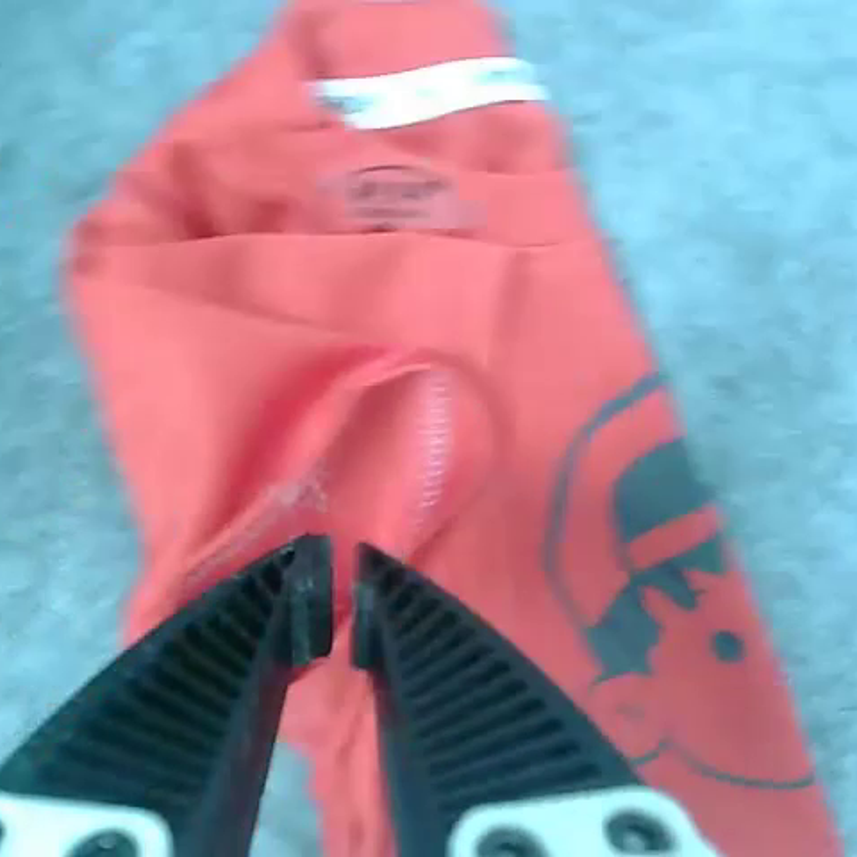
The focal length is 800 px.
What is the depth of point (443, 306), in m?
0.184
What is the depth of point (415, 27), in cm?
17.4
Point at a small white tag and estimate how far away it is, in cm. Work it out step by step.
Pixel: (399, 99)
Opposite edges: (427, 66), (435, 116)
Apparent size = sqrt((435 - 427)**2 + (116 - 66)**2) = 51 px
True size ~ 1.0 cm
Distance = focal length * true size / apparent size = 800 * 1.0 / 51 = 15.7 cm
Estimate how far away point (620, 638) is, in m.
0.223
